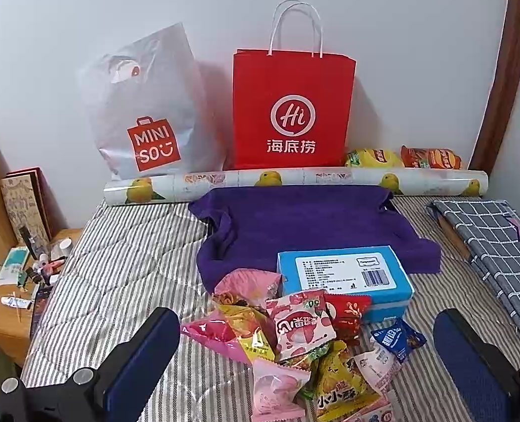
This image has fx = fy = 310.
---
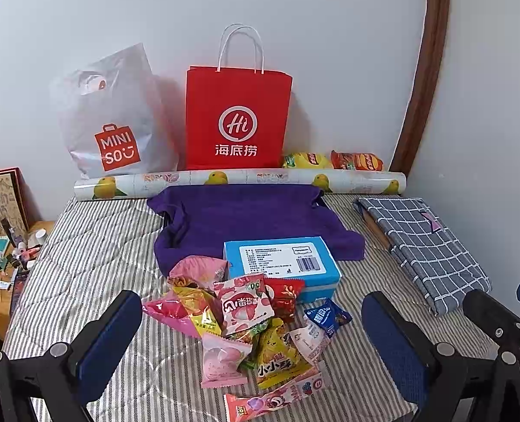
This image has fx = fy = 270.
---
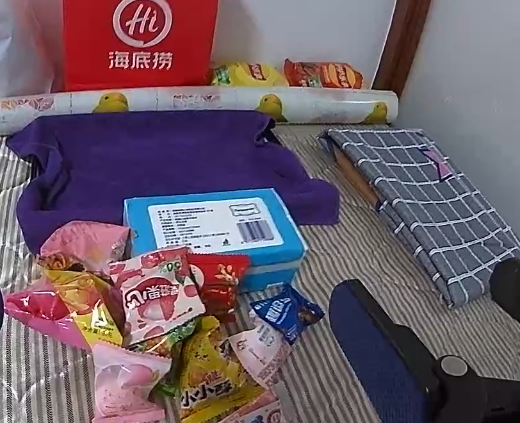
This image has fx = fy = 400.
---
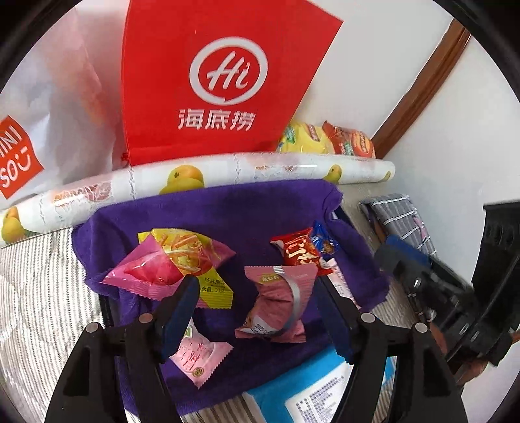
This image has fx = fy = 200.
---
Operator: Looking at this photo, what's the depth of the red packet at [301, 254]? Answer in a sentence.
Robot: That's 0.224 m.
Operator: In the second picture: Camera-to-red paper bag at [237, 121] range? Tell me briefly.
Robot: Approximately 0.555 m.
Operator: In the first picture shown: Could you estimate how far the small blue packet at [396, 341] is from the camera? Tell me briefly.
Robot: About 0.296 m from the camera.
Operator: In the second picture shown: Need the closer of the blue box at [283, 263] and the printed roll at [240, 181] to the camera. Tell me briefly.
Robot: The blue box, it seems.
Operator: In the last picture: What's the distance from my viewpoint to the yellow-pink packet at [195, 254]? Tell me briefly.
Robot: About 0.145 m from the camera.
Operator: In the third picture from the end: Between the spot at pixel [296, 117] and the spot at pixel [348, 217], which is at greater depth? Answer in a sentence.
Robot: The spot at pixel [296, 117] is deeper.
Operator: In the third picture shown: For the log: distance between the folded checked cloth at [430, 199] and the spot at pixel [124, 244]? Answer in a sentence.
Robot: That's roughly 0.435 m.
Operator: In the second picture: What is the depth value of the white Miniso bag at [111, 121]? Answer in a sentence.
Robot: It's 0.454 m away.
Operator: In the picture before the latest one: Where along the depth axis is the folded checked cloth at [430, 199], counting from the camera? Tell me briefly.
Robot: 0.546 m or so.
